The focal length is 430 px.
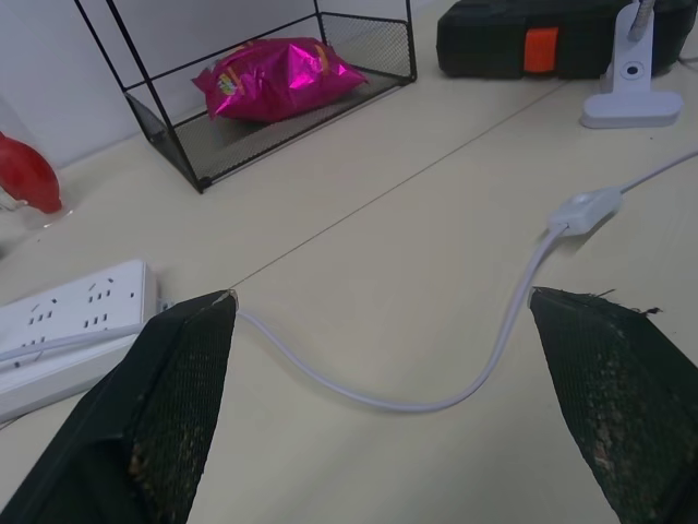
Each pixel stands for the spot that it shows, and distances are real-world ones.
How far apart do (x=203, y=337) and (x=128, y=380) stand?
0.74 inches

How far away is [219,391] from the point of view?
0.289 ft

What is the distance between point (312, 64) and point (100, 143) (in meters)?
0.315

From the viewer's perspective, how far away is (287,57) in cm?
49.3

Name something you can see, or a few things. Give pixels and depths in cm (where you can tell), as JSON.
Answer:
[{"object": "cord", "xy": [436, 407]}, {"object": "switch", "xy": [586, 209], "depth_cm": 26.2}]

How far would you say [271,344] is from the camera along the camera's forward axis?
0.886 ft

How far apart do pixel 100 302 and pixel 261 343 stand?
11.3cm

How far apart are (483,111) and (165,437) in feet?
1.479

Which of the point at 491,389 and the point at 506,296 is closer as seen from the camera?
the point at 491,389

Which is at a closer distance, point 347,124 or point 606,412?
point 606,412

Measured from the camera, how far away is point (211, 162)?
0.487 m

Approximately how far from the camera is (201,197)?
439 millimetres

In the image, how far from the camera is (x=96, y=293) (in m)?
0.293

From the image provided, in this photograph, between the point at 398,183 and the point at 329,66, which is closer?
the point at 398,183

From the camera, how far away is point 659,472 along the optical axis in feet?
0.203

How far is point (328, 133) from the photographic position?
479 millimetres

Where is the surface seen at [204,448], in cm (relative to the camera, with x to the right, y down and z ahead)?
(-2.6, 3.3, 7.7)

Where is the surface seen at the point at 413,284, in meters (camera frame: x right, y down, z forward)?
(0.042, 0.014, 0.283)
